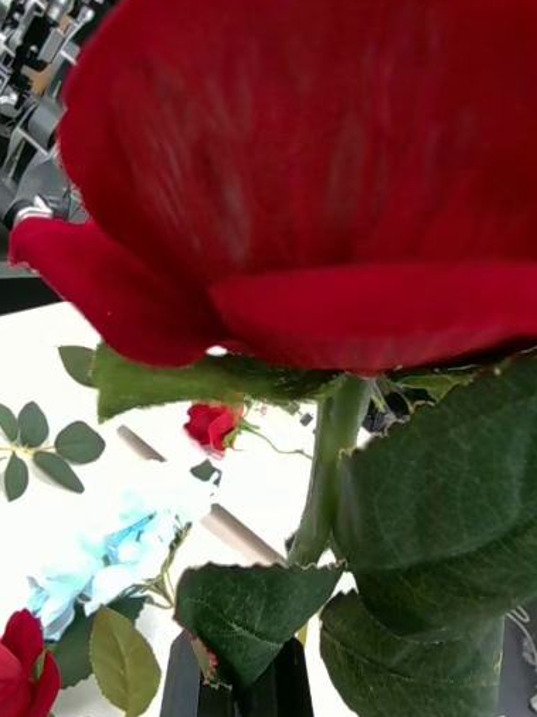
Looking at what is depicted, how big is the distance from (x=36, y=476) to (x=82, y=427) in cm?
8.2

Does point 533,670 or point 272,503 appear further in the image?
point 533,670

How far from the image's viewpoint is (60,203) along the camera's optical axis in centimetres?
239.2

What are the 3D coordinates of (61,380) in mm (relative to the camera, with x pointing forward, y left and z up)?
(622, 236, -25)

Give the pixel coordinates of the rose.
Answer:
(329, 131)

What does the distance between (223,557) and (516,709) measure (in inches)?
94.07

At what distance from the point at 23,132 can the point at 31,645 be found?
214.6 cm

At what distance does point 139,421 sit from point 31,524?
0.612ft

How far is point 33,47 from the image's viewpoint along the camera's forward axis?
199.0 centimetres

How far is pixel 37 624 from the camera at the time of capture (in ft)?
0.998

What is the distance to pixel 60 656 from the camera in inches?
13.21

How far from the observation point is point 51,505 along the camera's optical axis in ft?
1.523

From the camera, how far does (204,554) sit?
21.58 inches

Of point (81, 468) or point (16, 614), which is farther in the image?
point (81, 468)

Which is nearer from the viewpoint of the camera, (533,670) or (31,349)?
(31,349)

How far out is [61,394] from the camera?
1.973 feet

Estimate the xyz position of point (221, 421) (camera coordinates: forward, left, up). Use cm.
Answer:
(70.9, 6.0, -8.1)

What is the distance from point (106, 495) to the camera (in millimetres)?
520
